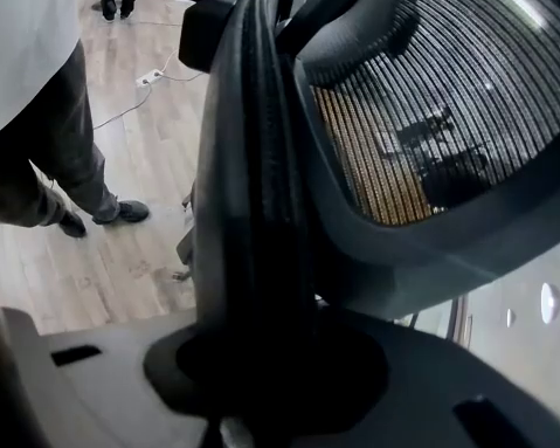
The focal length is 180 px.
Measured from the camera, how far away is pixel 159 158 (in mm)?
895

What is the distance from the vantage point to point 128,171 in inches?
30.66

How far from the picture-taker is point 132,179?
2.595ft

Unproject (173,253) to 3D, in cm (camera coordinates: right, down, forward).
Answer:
(-57.6, 16.4, 86.6)

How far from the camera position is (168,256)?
847mm

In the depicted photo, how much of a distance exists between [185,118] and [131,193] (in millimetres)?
643

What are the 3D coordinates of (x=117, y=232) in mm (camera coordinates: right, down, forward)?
(-835, 53, 710)

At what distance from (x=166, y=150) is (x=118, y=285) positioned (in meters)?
0.825

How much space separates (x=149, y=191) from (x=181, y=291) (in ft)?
1.930

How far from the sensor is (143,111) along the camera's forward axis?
85.6 cm

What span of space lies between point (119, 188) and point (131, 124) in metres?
0.447

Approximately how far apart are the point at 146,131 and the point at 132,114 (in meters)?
0.182

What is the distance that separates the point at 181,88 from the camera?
1036 millimetres

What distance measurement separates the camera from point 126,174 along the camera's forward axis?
774mm

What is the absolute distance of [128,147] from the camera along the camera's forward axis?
2.585 feet

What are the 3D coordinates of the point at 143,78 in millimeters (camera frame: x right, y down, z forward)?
(-996, -1051, 839)

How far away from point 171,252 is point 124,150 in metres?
0.673

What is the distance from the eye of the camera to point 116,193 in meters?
0.730
